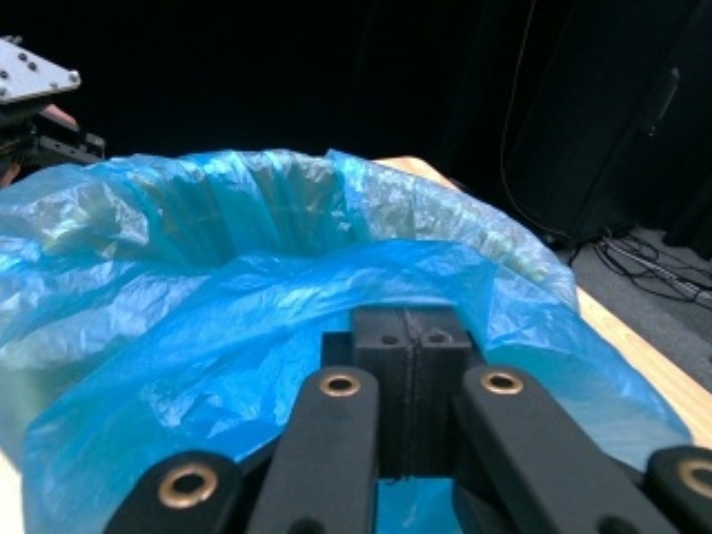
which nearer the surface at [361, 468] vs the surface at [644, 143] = The surface at [361, 468]
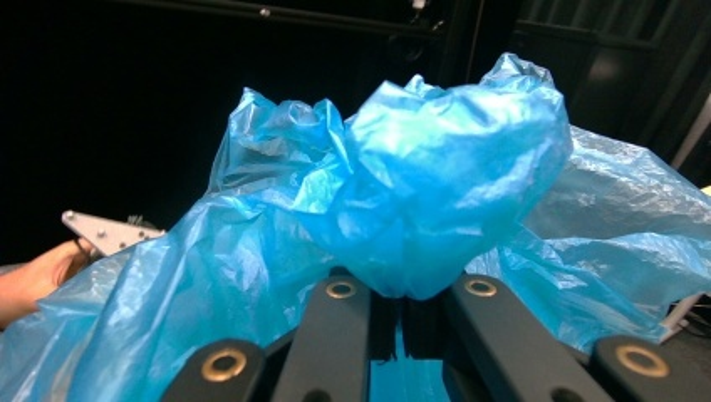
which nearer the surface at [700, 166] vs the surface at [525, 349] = The surface at [525, 349]
